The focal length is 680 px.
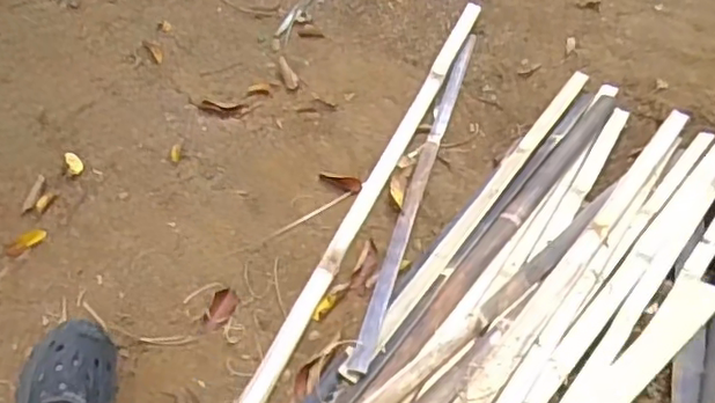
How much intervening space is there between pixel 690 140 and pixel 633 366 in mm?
595

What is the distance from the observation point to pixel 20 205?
45.44 inches

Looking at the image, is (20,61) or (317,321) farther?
(20,61)

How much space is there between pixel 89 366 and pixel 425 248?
0.549 meters

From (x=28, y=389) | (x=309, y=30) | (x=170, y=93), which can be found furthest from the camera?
(x=309, y=30)

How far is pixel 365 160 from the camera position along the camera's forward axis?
4.142 feet

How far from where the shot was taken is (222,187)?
1.207 metres

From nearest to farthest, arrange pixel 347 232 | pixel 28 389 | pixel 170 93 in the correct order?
pixel 28 389
pixel 347 232
pixel 170 93

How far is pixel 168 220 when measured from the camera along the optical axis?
114.5cm

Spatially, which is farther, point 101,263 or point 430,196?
point 430,196

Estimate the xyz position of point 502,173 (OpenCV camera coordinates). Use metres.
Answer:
(0.274, -0.053, 1.274)

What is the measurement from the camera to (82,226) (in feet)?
3.731

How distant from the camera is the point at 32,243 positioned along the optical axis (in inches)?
44.06

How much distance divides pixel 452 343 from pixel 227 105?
0.662 meters

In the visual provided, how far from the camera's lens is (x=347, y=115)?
1.349 m

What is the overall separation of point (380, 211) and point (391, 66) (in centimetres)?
40.5

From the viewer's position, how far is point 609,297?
1.079 meters

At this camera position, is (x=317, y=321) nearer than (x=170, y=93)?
Yes

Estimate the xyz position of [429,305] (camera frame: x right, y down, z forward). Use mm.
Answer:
(113, 162, 1056)

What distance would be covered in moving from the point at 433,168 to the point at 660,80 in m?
0.601

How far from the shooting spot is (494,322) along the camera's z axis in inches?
41.41

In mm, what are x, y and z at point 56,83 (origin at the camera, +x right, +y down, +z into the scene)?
(-612, -238, 1373)

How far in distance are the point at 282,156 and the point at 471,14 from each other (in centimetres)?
59.8
